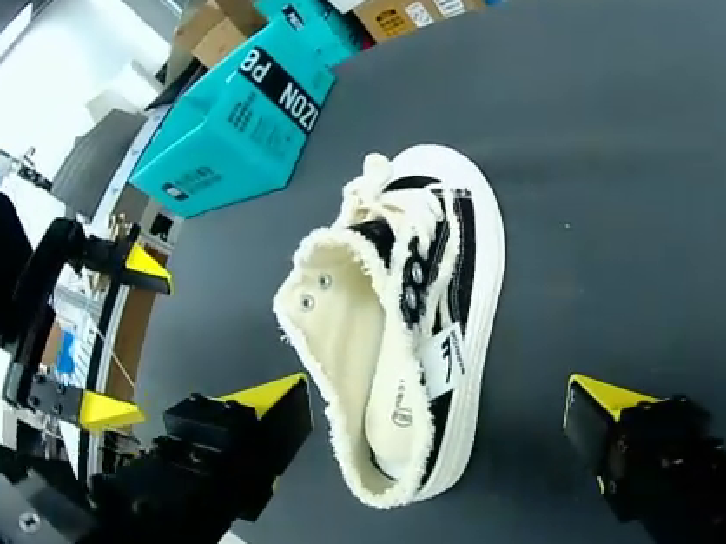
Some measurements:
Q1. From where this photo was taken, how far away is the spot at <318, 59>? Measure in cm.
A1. 50.6cm

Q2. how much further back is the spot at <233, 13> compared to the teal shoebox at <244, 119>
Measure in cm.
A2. 118.3cm

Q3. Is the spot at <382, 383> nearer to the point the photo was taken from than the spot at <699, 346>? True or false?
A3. false

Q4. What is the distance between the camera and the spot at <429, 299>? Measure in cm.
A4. 19.2cm

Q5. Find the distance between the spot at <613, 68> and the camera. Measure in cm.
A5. 24.4cm

